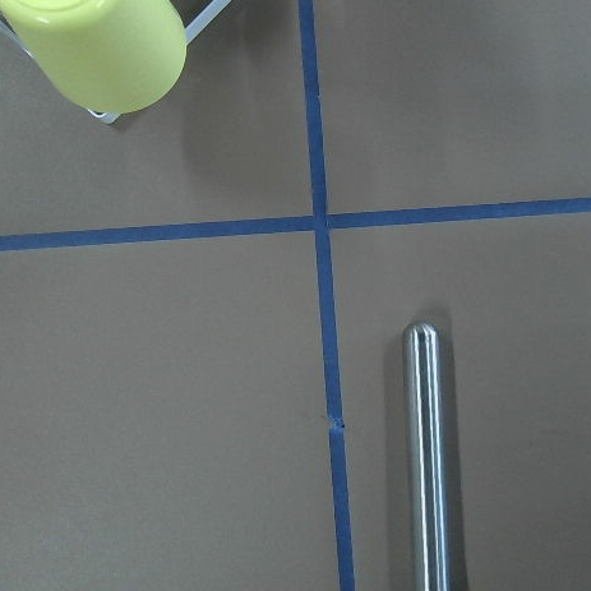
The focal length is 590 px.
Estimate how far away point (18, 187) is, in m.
0.39
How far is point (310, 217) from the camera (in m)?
0.40
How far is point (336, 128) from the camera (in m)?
0.40
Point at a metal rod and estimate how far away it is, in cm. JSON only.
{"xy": [423, 389], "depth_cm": 38.5}
